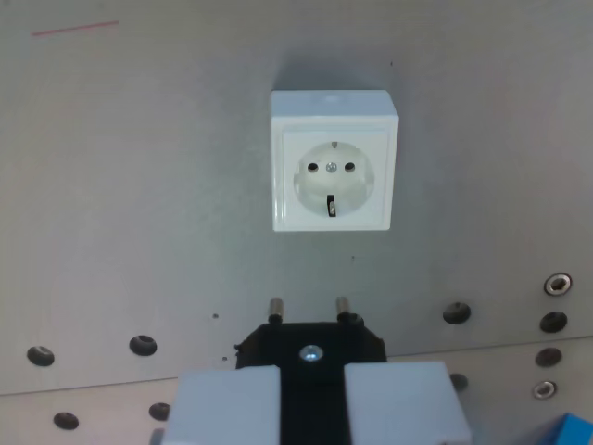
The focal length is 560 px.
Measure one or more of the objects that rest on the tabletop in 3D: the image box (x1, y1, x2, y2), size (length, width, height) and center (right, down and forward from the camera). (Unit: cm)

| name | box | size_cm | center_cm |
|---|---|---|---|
| white power socket | [271, 91, 398, 231] | [6.1, 5.9, 5.1] | [1.8, -3.5, 29.5] |

